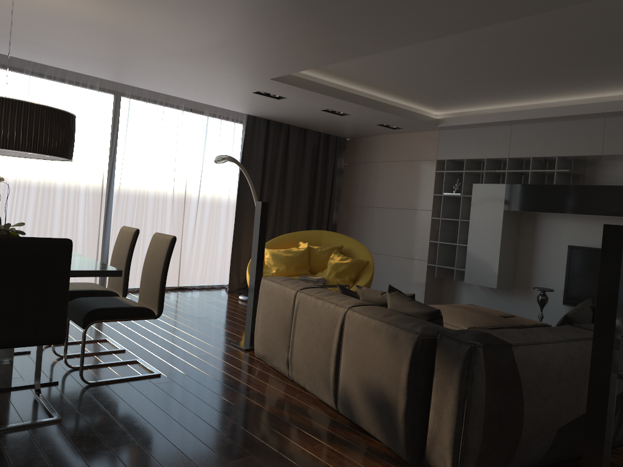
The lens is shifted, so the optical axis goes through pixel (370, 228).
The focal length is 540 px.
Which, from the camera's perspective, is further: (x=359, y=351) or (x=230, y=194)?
(x=230, y=194)

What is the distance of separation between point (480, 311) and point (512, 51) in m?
2.30

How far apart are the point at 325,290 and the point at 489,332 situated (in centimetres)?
146

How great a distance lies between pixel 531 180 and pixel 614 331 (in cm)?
417

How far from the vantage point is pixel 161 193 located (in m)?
7.08

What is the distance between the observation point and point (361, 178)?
8548mm

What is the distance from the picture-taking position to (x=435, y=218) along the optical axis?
728 centimetres

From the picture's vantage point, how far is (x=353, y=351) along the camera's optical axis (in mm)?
3055

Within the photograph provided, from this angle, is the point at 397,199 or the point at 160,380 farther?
the point at 397,199

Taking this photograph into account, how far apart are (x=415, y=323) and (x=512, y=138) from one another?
428cm

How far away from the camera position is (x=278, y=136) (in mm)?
8017

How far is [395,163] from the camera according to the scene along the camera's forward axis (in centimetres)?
791

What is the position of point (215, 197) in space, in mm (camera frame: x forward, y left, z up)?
(7701, 2234, 444)

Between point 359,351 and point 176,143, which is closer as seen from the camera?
point 359,351

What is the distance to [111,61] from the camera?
5179mm

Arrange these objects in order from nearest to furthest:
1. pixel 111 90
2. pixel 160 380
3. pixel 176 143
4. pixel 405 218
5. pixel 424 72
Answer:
pixel 160 380, pixel 424 72, pixel 111 90, pixel 176 143, pixel 405 218

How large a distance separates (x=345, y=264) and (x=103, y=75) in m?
3.38

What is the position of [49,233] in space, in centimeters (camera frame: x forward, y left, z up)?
(613, 368, -6)

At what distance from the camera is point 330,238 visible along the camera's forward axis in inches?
272

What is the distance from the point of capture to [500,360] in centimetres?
249

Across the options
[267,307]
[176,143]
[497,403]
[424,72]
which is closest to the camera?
[497,403]

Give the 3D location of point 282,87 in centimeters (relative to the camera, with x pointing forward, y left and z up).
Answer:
(561, 92, 148)

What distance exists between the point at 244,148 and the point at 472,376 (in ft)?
19.4
